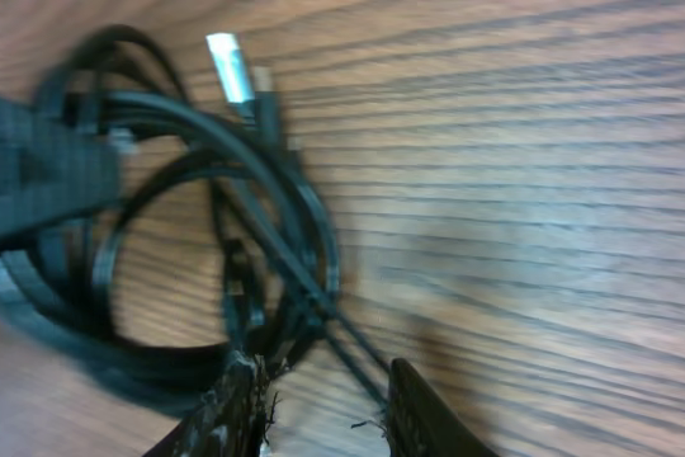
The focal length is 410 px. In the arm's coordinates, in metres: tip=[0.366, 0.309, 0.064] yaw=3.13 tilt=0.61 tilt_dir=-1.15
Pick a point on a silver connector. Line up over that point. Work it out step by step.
Silver connector: at (222, 42)
Where the gripper would land: (382, 336)
Error right in the picture ≈ -0.066 m
Error up in the picture ≈ 0.124 m
Picture right, in the arm's axes = (cos(yaw), sin(yaw)) = (cos(3.13), sin(3.13)) = (-1.000, 0.012)
Picture up, in the arm's axes = (-sin(yaw), cos(yaw)) = (-0.012, -1.000)
Move = error right × picture right + error up × picture up = -0.066 × (-1.000, 0.012) + 0.124 × (-0.012, -1.000) = (0.065, -0.125) m
New position = tip + move = (0.366, 0.309) + (0.065, -0.125) = (0.431, 0.184) m
Length of the move = √(0.065² + (-0.125)²) = 0.141 m
Lined up before the move (within 0.02 m)? 0.141 ≥ 0.02, so no
